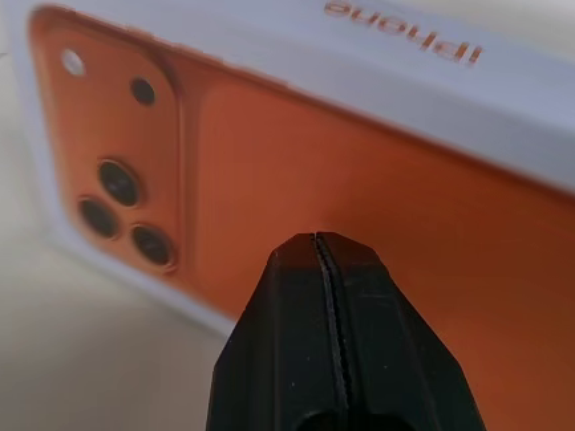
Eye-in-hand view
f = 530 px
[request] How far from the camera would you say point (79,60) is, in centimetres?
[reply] 11.0cm
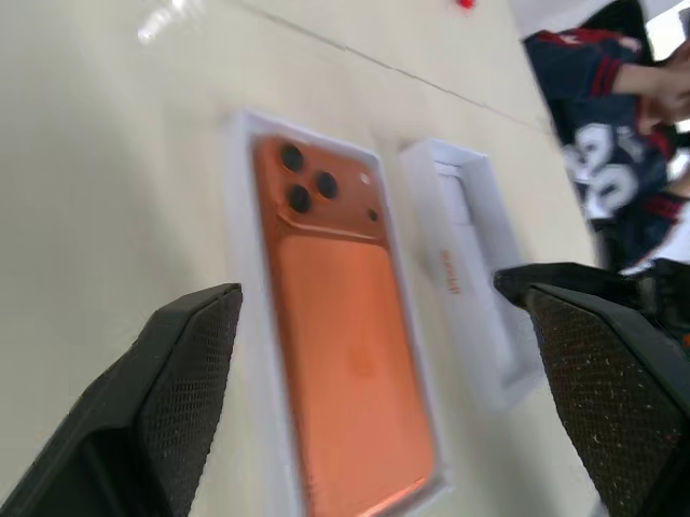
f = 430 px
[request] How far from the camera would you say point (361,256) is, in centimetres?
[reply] 20.9cm
